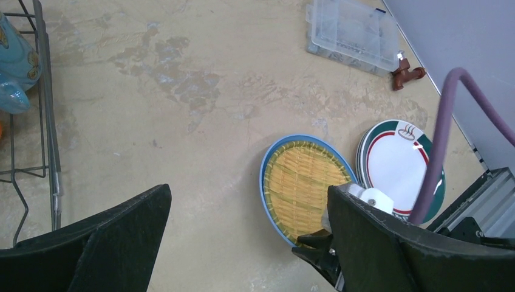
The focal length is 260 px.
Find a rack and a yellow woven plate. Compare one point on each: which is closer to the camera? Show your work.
Rack: pixel (47, 166), depth: about 33.6 cm
Yellow woven plate: pixel (305, 168), depth: about 44.5 cm
Depths: 33.6 < 44.5
Answer: rack
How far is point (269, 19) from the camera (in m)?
0.52
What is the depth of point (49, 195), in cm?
33.5
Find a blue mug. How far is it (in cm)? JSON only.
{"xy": [20, 63], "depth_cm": 30.8}
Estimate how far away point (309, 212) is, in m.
0.43
